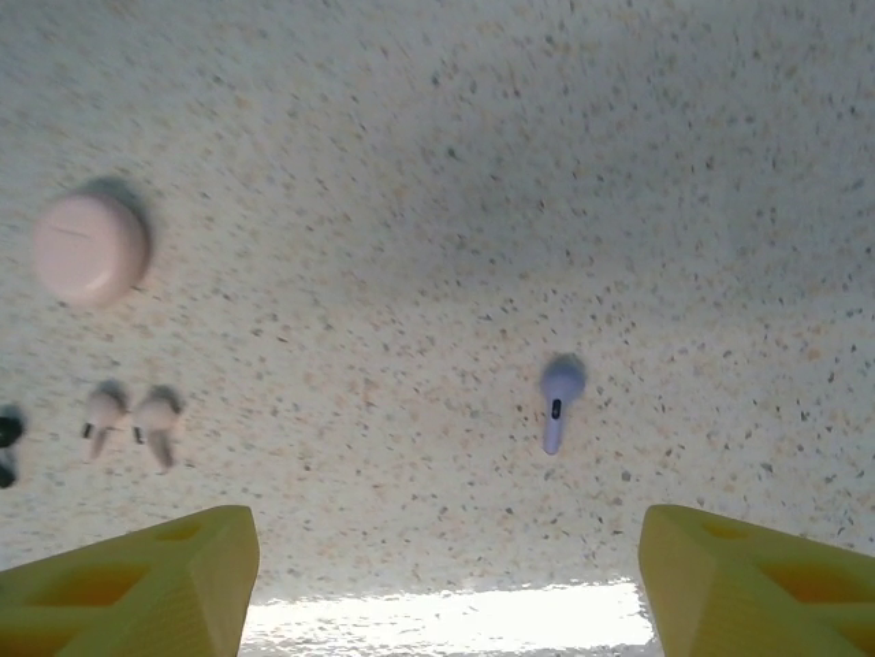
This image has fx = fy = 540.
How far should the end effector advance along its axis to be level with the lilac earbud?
104 millimetres.
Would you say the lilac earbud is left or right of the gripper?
Right.
